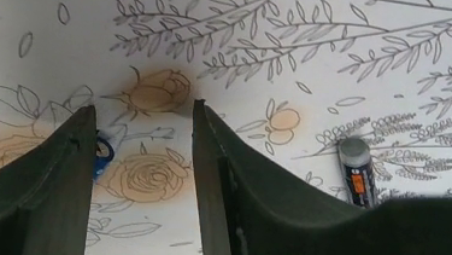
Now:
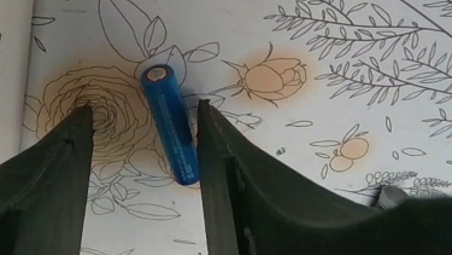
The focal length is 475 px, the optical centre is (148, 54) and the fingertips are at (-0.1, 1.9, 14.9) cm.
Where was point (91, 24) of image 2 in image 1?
out of view
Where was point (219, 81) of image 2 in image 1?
[111, 113]
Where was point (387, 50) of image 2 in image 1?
[251, 27]
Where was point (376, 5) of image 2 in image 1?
out of view
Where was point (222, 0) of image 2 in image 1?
[62, 51]
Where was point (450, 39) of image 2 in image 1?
out of view
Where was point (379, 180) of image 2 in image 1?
[332, 137]
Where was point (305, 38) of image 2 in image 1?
[161, 50]
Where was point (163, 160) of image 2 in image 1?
[111, 188]
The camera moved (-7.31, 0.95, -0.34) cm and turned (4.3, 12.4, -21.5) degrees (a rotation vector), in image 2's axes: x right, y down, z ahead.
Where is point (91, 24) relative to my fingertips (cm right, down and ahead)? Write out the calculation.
Match in image 1: out of view, so can't triangulate
Depth ~ 13.4 cm
Right of the camera = (x - centre x) * depth / focal length = (91 - 148) * 13.4 / 475 = -1.6 cm
Down from the camera = (y - centre y) * depth / focal length = (24 - 54) * 13.4 / 475 = -0.8 cm
From the fingertips = (right, down, depth) - fingertips = (-1.6, -0.8, 13.4) - (-0.1, 1.9, 14.9) = (-1.5, -2.7, -1.5) cm
Is that point where the fingertips would close? no
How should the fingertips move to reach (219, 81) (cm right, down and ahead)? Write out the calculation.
Match in image 1: (111, 113)
Lens distortion: small
Without the rotation = (111, 113) rotated by (-4.3, -12.4, 21.5) degrees = (-22, 114)
Shift in x = -22 - 219 = -241 px
Pixels from centre = -22 - 148 = -170 px
Depth = (focal length * move right - pixels from centre * move ahead) / shift = (475 * (-7.31) - (-170) * (-0.34)) / (-241) = (-3472.25 - 57.8) / (-241) = -3530.05 / (-241) = 14.6 cm
Right of the camera = (x - centre x) * depth / focal length = (219 - 148) * 14.6 / 475 = 2.2 cm
Down from the camera = (y - centre y) * depth / focal length = (81 - 54) * 14.6 / 475 = 0.8 cm
From the fingertips = (right, down, depth) - fingertips = (2.2, 0.8, 14.6) - (-0.1, 1.9, 14.9) = (2.3, -1.1, -0.3) cm
Is that point where the fingertips would close? maybe
